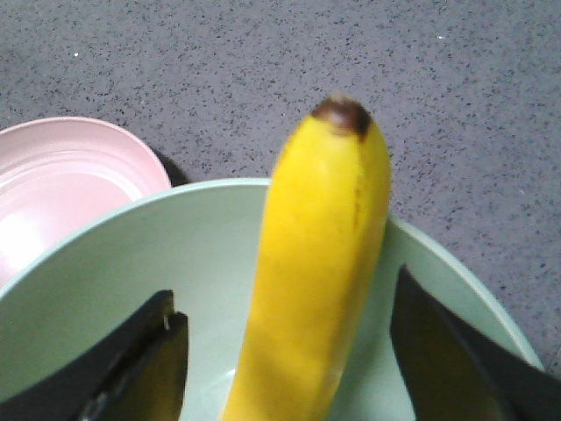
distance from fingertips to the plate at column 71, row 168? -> about 23.8 cm
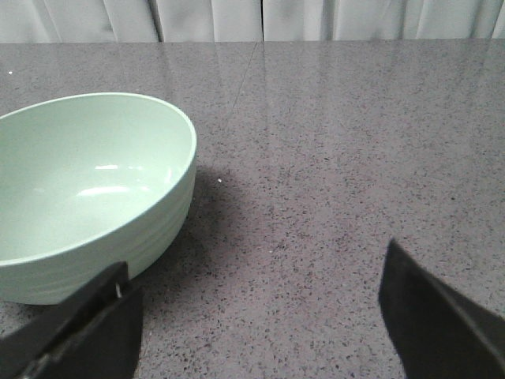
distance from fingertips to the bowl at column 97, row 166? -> about 30.7 cm
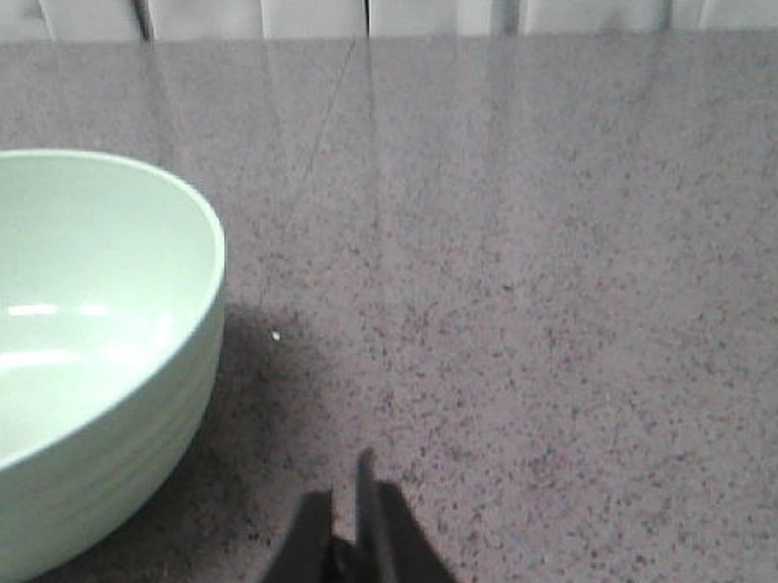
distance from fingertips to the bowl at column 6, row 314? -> about 30.8 cm
